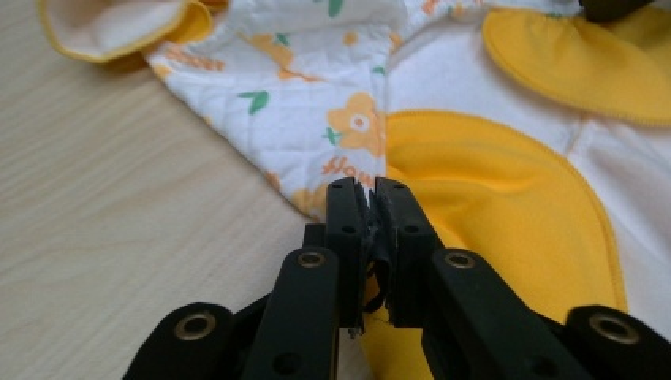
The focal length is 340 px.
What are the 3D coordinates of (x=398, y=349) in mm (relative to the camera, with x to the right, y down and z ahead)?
(15, 39, 84)

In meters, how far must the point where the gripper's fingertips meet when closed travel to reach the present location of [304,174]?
0.02

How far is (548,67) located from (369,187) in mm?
110

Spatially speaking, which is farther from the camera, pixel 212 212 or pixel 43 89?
pixel 43 89

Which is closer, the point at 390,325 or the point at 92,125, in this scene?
the point at 390,325

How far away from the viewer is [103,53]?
15.9 centimetres

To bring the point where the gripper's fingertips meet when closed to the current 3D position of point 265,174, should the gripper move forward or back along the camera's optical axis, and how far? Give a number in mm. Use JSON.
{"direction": "forward", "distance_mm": 23}

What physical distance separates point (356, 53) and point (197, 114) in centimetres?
7.8

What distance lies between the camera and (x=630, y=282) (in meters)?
0.11

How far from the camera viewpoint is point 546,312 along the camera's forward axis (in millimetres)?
84

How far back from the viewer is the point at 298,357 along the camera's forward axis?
0.05 m

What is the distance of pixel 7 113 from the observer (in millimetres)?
156

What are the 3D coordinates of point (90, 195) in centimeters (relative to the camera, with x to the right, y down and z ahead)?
(-9.6, 0.2, 13.4)

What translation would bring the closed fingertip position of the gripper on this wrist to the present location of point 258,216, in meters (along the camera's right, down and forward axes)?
(-0.038, 0.002, 0.016)

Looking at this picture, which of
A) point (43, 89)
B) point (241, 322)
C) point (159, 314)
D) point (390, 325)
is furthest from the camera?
point (43, 89)

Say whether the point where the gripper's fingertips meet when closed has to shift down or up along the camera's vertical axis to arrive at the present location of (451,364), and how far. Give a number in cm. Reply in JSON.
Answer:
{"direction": "down", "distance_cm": 2.5}

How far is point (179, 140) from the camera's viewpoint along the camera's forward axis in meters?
0.15

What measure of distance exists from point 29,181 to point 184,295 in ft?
0.28

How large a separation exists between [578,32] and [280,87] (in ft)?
0.48

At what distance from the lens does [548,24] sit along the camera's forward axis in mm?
167

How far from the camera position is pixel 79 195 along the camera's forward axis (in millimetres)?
134

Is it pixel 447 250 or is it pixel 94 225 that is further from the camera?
pixel 94 225

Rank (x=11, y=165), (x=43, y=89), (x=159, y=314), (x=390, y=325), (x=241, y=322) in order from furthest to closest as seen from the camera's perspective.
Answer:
1. (x=43, y=89)
2. (x=11, y=165)
3. (x=159, y=314)
4. (x=390, y=325)
5. (x=241, y=322)

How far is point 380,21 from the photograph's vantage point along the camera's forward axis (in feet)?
0.52

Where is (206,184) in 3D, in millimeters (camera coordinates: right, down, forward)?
(-51, -2, 136)

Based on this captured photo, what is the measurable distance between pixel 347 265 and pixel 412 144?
6.8 centimetres
